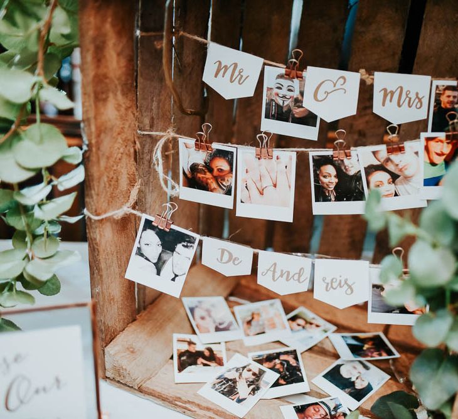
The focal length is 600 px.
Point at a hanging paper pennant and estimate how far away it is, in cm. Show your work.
Pixel: (231, 71)
Edges: (206, 58), (255, 84)
Size in pixels = sqrt((255 - 206)^2 + (84 - 58)^2) = 55 px
Real size: about 8.7 cm
Distance = focal length * real size / size in pixels = 600 * 8.7 / 55 = 94.9 cm
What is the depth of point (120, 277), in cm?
99.2
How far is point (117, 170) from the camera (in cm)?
93.4
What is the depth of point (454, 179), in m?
0.676
